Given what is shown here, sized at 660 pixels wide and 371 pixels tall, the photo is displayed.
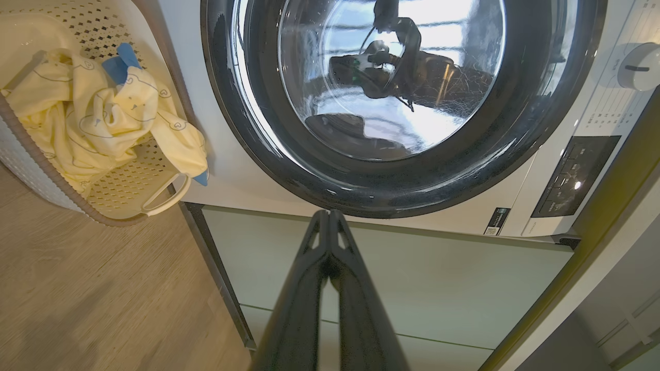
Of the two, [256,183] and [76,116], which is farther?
[256,183]

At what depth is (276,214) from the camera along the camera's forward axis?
0.547m

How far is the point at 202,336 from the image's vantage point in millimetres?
763

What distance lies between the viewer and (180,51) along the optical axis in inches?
15.63

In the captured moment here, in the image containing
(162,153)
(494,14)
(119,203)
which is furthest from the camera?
(162,153)

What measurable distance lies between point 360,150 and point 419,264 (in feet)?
0.958

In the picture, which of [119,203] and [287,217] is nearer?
[119,203]

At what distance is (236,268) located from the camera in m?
0.702

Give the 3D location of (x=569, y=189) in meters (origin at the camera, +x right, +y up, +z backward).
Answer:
(0.382, -0.014, -0.384)

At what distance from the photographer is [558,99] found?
29.9 cm

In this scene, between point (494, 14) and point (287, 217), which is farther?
point (287, 217)

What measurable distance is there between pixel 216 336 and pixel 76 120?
80.8 centimetres

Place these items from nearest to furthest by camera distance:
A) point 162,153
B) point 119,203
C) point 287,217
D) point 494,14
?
point 494,14, point 119,203, point 162,153, point 287,217

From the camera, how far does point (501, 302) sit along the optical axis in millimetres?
539

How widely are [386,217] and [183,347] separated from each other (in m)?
0.685

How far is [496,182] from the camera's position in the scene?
0.353 meters

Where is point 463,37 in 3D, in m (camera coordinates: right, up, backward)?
(0.176, 0.186, -0.320)

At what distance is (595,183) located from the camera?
1.236 ft

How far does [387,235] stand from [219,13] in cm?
46.4

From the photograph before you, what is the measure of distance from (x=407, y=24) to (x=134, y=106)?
0.392m

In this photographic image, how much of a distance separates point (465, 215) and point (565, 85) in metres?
0.235

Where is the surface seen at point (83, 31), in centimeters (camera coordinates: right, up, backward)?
(-34.6, 21.2, -33.2)

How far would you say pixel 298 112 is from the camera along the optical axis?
1.334 feet
